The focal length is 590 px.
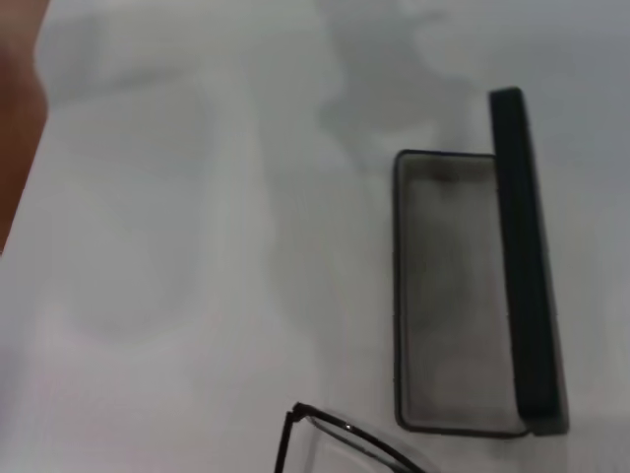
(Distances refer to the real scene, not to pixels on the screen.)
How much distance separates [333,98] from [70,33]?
0.574 feet

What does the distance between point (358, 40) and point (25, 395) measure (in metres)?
0.289

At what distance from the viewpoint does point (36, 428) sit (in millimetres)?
294

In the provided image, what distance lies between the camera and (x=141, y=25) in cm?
39.4

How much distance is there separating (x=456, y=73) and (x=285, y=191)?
144 mm

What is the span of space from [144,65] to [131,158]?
0.223ft

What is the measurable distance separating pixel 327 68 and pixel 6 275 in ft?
0.742

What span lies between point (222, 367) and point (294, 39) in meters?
0.219

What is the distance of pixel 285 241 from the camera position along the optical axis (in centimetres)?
33.4

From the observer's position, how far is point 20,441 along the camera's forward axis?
0.954 feet

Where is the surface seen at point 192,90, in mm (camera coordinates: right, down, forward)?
(-81, -93, 376)

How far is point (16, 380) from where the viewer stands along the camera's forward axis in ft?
0.989

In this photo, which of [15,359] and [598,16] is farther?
[598,16]

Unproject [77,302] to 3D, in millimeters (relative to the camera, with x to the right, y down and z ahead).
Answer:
(-129, 34, 317)

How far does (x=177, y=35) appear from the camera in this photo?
0.392 meters

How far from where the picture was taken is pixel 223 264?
1.071 ft

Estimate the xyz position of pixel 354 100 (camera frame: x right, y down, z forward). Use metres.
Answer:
(0.021, -0.088, 0.381)

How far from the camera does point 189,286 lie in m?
0.320

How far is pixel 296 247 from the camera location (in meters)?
0.334

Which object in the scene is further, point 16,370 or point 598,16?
point 598,16
